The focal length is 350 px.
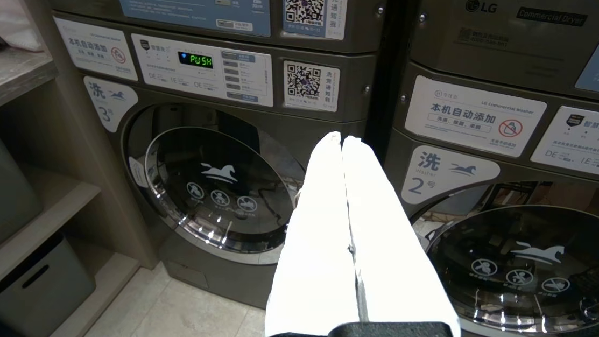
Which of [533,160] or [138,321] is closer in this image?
[533,160]

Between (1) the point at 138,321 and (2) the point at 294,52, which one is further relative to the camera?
(1) the point at 138,321

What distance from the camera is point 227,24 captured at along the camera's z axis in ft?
1.930

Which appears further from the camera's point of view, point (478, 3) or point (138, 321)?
point (138, 321)

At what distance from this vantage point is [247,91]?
2.185ft

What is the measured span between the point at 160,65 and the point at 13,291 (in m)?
0.804

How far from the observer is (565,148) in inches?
20.96

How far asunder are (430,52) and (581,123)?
0.793 ft

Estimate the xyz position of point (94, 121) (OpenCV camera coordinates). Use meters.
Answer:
(-0.531, -0.121, 0.928)

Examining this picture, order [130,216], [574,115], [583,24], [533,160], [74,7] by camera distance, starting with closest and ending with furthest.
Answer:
[583,24] → [574,115] → [533,160] → [74,7] → [130,216]

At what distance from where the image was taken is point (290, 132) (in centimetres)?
70.5

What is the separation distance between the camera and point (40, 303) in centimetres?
107.2

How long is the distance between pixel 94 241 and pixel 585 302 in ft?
5.168

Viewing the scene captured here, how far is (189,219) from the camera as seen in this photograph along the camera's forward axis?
1040 mm

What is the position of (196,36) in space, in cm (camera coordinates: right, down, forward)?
(-17.9, -23.0, 61.9)

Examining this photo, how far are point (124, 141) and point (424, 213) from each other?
29.08 inches

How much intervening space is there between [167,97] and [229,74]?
0.567ft

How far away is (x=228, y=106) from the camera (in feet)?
2.307

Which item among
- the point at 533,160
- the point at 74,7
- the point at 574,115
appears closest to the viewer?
the point at 574,115

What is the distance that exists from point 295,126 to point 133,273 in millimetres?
1040

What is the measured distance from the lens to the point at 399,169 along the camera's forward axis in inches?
26.88

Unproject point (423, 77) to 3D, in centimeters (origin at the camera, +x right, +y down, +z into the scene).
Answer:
(19.6, -14.3, 55.2)

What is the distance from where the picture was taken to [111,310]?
1.274m
